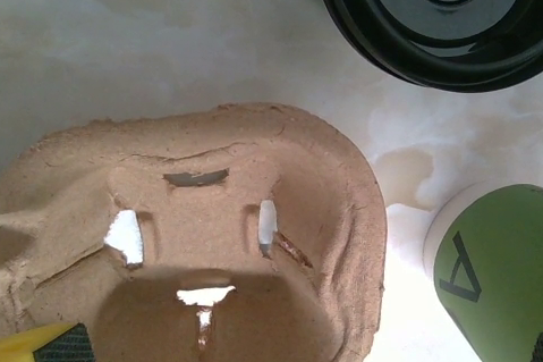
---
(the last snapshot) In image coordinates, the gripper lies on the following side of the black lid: left.
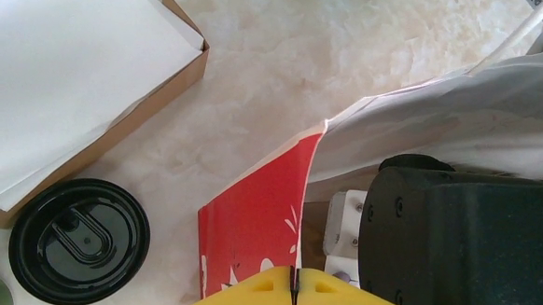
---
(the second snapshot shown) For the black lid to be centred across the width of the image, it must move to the right.
